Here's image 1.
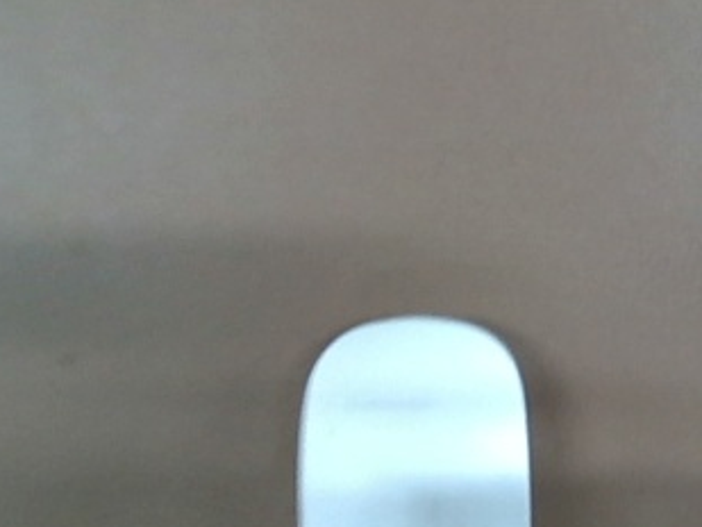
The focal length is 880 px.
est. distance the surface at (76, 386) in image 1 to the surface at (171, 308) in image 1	37mm.
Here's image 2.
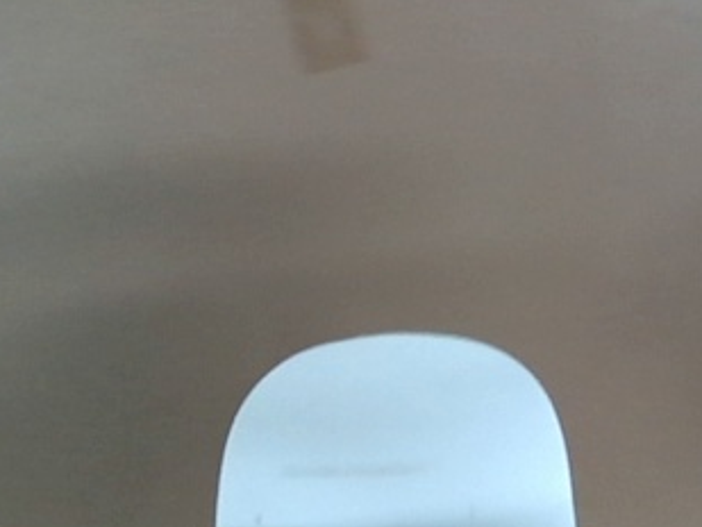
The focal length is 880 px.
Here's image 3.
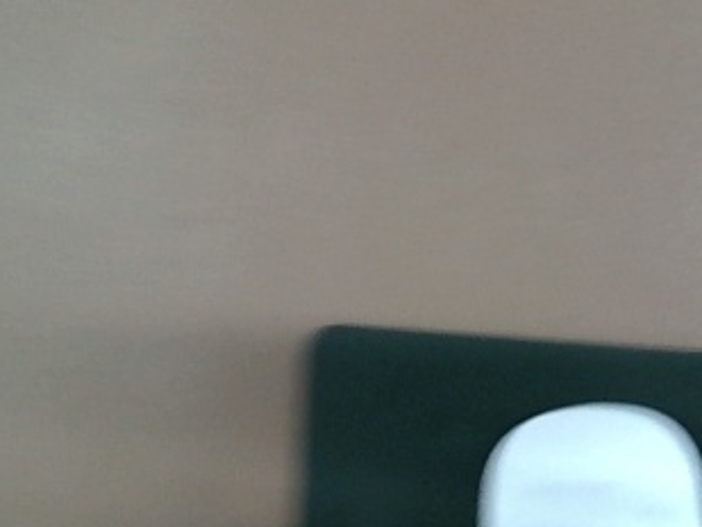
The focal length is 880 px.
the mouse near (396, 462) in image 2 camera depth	141mm.
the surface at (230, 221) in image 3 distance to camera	280mm.
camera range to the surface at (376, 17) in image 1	229mm.
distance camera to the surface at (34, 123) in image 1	251mm.
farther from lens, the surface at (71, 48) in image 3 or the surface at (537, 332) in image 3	The surface at (71, 48) in image 3.
